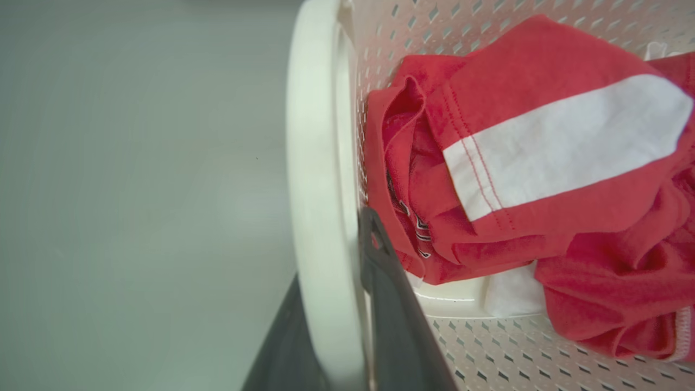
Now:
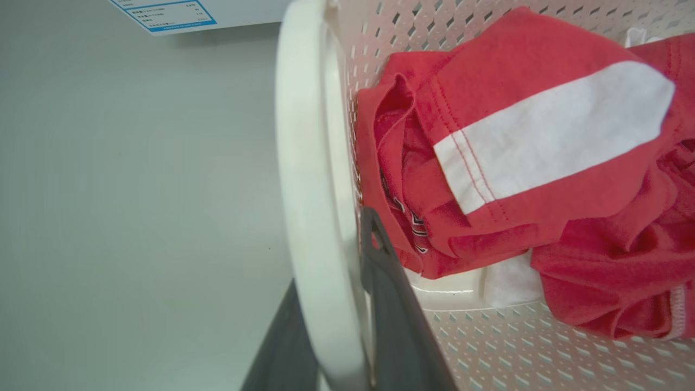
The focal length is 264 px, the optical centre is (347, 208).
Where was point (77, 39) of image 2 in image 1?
out of view
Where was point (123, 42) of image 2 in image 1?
out of view
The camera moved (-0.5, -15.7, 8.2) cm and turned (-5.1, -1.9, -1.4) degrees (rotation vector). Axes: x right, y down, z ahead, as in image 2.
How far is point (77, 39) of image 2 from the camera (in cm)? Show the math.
Match in image 1: out of view, so can't triangulate
Depth by eye ~ 22.3 cm
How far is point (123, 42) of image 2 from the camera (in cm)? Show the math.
Match in image 1: out of view, so can't triangulate
Depth by eye ~ 22.6 cm
